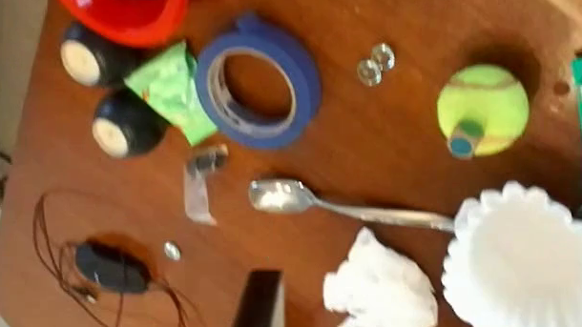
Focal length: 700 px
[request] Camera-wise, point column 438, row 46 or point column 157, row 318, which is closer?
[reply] point column 438, row 46
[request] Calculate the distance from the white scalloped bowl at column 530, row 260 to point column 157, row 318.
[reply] 21.5 inches
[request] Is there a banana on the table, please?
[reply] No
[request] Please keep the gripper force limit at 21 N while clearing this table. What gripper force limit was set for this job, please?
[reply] 21 N
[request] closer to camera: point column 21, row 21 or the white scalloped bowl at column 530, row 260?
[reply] the white scalloped bowl at column 530, row 260
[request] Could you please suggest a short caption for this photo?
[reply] Assorted household items on a wooden table
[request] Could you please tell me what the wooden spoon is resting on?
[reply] The spoon is metal; it's on the table
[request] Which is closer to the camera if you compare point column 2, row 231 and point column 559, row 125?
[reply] point column 559, row 125
